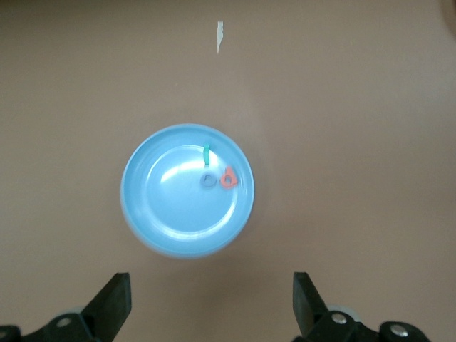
### Figure out if the end effector must move up or down in its own image frame to point at the blue plate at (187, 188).
up

### Is the gripper currently to the right of the blue plate, so that it must move left? Reply YES or NO.
YES

### Would the blue plate remain out ahead of the end effector after it moves 10 centimeters forward? Reply YES or NO.
YES

